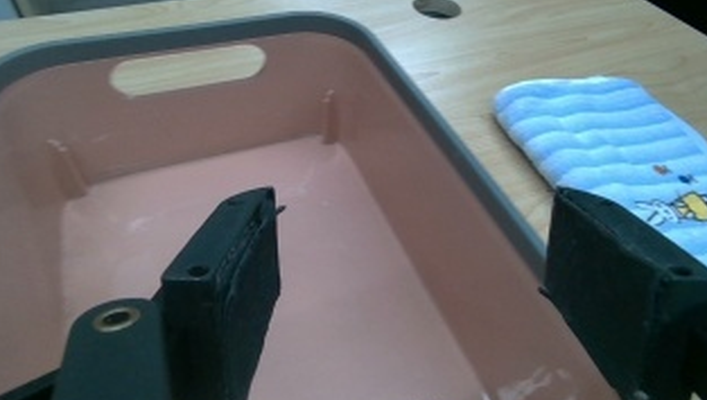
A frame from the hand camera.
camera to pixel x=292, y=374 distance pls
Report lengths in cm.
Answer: 22.6
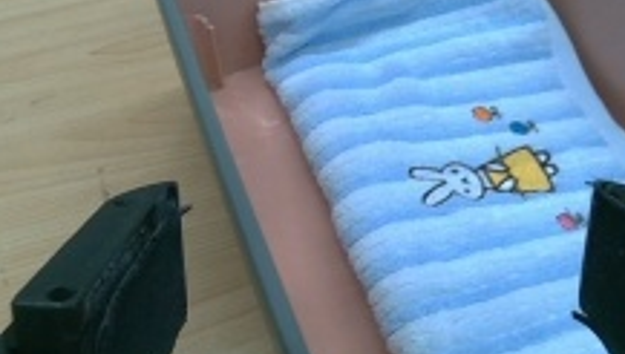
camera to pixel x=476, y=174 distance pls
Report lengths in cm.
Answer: 24.5
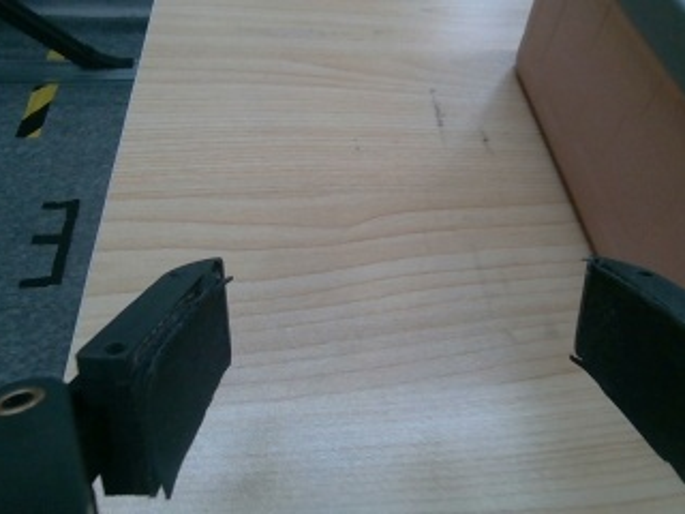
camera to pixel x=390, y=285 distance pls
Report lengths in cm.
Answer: 17.6
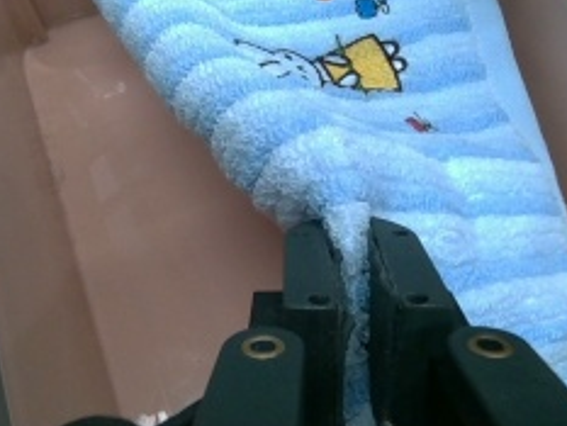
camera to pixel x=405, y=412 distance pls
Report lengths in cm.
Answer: 7.9
